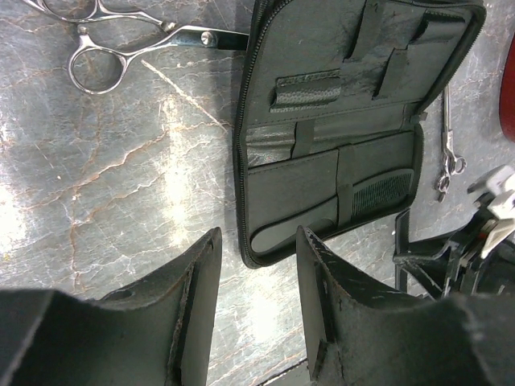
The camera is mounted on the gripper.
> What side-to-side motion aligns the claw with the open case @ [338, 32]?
From here, 5.0 cm to the right.
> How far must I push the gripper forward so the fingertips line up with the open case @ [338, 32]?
That'd be 12.4 cm.
